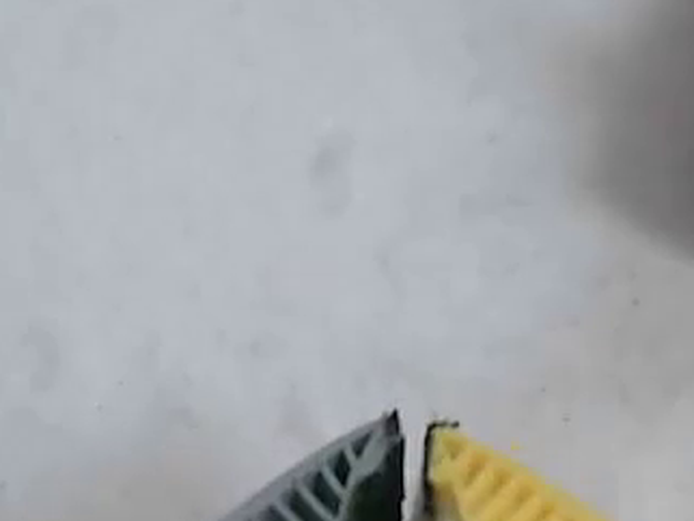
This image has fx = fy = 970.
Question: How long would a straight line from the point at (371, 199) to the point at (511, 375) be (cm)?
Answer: Roughly 5.8 cm.

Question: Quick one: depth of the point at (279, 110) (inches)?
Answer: Close to 10.0 in.

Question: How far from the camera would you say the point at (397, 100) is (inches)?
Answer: Estimated at 9.9 in.

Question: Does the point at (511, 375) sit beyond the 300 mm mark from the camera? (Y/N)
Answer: N.

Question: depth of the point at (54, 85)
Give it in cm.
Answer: Depth: 27.1 cm.

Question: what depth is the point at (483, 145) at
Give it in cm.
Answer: The depth is 23.8 cm.

